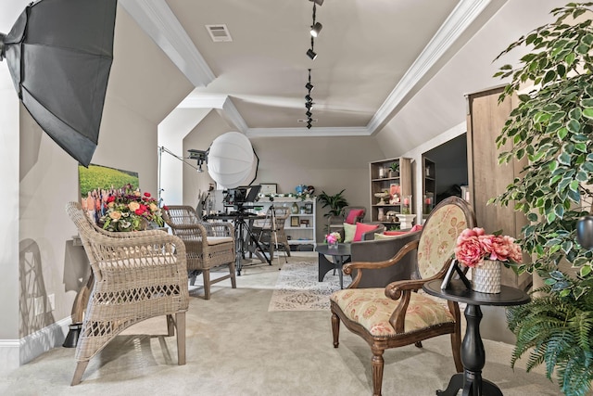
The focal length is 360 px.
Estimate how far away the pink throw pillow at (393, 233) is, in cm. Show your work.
Endpoints: (383, 233), (407, 233)
True span ≈ 27.0 cm
Apparent span = 407 − 383 = 24 px
Depth = focal length × true span ÷ apparent span = 360 × 27.0 ÷ 24 = 405.0 cm
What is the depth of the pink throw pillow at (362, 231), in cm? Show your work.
Endpoints: (355, 226), (378, 226)
True span ≈ 30.3 cm
Apparent span = 378 − 355 = 23 px
Depth = focal length × true span ÷ apparent span = 360 × 30.3 ÷ 23 = 474.3 cm
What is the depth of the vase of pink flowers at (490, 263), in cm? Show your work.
Endpoints: (454, 256), (522, 256)
True span ≈ 27.1 cm
Apparent span = 522 − 454 = 68 px
Depth = focal length × true span ÷ apparent span = 360 × 27.1 ÷ 68 = 143.5 cm
